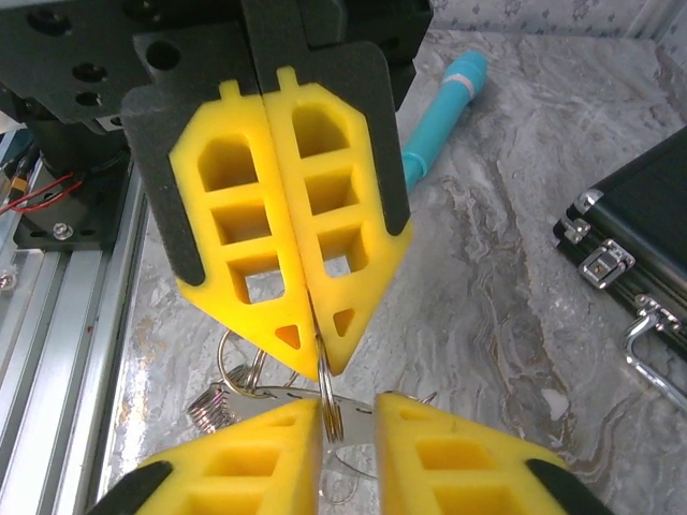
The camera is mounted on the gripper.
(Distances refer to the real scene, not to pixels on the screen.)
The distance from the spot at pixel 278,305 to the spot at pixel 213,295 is 13 mm.
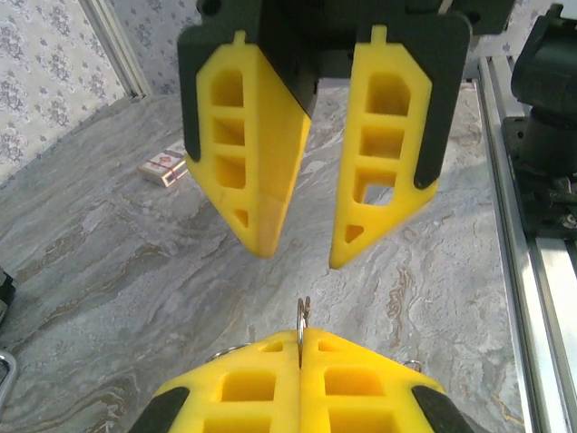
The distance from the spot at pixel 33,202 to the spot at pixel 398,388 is 609 mm.
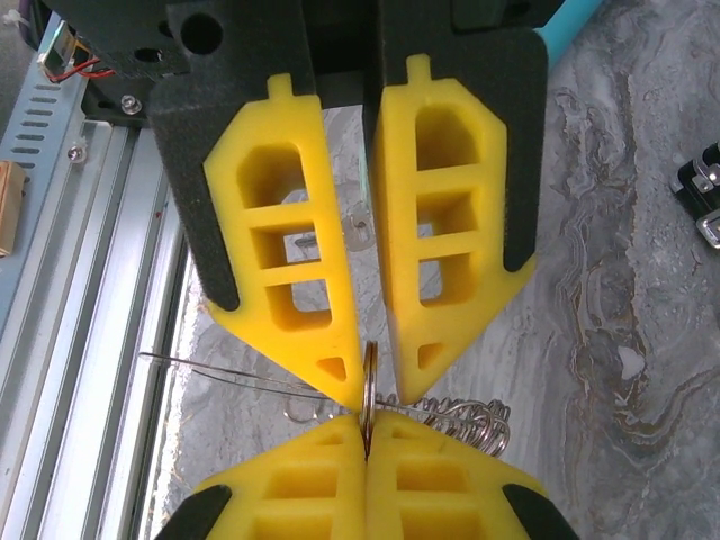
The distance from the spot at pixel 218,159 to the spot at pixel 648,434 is 311 mm.
